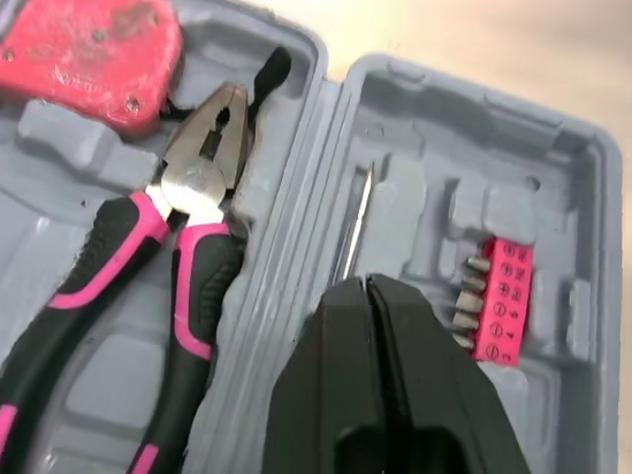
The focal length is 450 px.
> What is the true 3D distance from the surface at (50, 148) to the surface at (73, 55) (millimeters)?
38
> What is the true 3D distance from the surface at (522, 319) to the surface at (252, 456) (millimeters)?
101
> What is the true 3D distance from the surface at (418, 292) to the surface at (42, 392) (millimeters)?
117
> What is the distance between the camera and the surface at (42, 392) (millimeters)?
133
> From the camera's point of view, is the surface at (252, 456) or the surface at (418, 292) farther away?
surface at (252, 456)
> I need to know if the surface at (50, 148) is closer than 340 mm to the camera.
Yes
